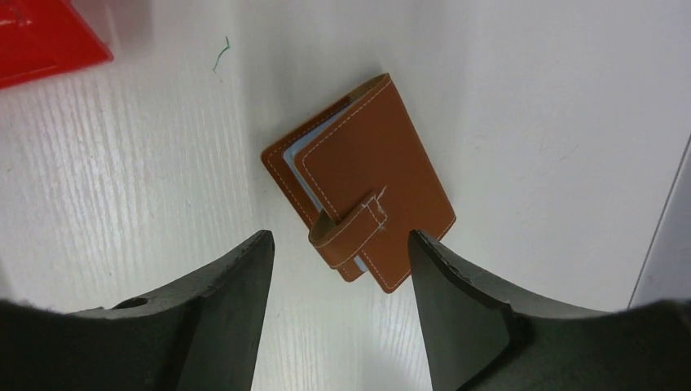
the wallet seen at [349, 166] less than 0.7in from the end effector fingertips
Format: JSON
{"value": false}
